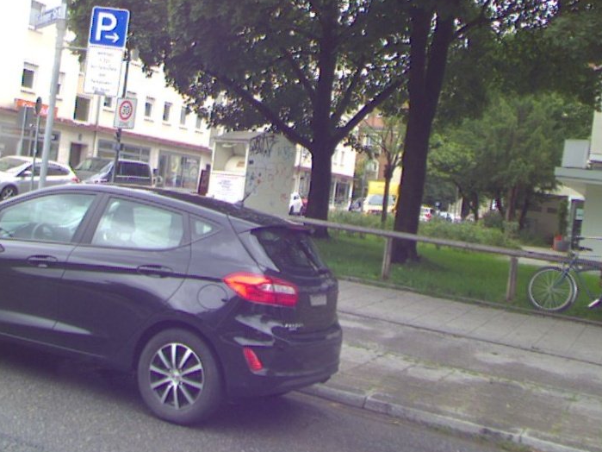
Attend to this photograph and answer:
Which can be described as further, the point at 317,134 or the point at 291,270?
the point at 317,134

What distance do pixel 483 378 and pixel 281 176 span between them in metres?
8.40

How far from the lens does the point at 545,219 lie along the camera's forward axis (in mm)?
53400

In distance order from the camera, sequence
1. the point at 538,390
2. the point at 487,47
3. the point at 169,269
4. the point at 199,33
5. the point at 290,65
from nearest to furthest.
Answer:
1. the point at 169,269
2. the point at 538,390
3. the point at 199,33
4. the point at 487,47
5. the point at 290,65

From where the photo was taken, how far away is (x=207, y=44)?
16.2 metres

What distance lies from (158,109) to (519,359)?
40959 millimetres

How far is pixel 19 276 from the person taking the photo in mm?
5917

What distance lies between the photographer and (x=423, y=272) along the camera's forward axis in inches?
614

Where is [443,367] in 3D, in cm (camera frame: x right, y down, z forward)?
(134, 131, 864)

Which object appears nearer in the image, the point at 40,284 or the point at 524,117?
the point at 40,284

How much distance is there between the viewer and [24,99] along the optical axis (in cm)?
3627

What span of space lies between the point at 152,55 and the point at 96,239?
15.0 m

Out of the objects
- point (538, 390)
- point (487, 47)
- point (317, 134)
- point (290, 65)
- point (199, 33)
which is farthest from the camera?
point (290, 65)

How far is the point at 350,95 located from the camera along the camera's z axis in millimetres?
23154

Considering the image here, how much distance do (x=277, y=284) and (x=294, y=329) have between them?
337mm

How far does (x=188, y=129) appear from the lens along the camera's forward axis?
51962 mm

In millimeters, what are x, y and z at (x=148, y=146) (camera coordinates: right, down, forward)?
(-8744, -4384, 47660)

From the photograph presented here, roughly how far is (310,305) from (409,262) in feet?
37.3

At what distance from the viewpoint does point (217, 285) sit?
18.0 ft

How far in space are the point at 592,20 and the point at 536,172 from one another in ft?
100

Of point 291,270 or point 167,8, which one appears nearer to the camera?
point 291,270

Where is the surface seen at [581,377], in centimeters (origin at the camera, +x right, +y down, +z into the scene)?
(269, 141, 890)

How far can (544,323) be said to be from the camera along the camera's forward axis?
1188 centimetres
